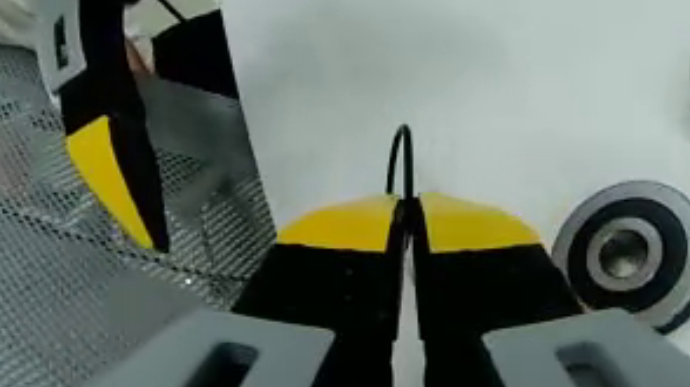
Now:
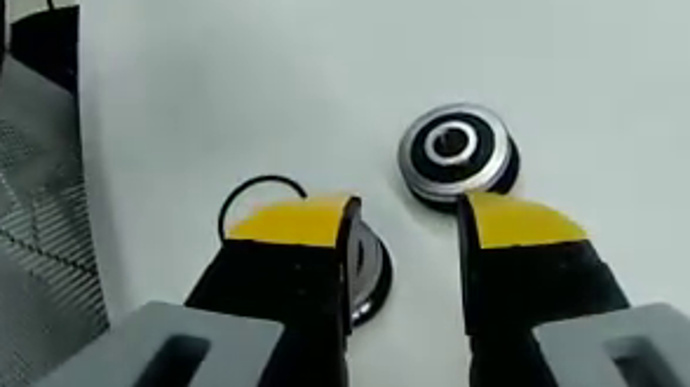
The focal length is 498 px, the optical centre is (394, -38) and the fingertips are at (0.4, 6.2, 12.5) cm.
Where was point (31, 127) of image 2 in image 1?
[191, 146]
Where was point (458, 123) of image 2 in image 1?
out of view
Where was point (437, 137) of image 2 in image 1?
out of view
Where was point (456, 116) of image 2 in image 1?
out of view
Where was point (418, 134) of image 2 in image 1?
out of view
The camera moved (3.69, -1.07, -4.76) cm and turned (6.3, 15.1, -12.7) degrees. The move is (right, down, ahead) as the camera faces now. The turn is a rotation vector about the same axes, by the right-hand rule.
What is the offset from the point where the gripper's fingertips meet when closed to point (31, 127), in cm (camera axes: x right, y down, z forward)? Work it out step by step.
Same point in image 1: (191, 146)
Lens distortion: too large to triangulate
Depth by eye ~ 24.0 cm
Right of the camera ~ -22.9 cm
Down from the camera ~ 10.5 cm
Offset = (right, down, depth) - fingertips = (-22.9, 10.5, 24.0) - (0.4, 6.2, 12.5) = (-23.3, 4.3, 11.5) cm
Would the fingertips close on that exact spot? no
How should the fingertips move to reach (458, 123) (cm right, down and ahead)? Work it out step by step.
Same point in image 1: out of view, so can't triangulate
Depth by eye ~ 17.5 cm
Right of the camera ~ 2.4 cm
Down from the camera ~ 5.9 cm
Offset = (right, down, depth) - fingertips = (2.4, 5.9, 17.5) - (0.4, 6.2, 12.5) = (2.0, -0.3, 5.0) cm
Would the fingertips close on that exact spot? no
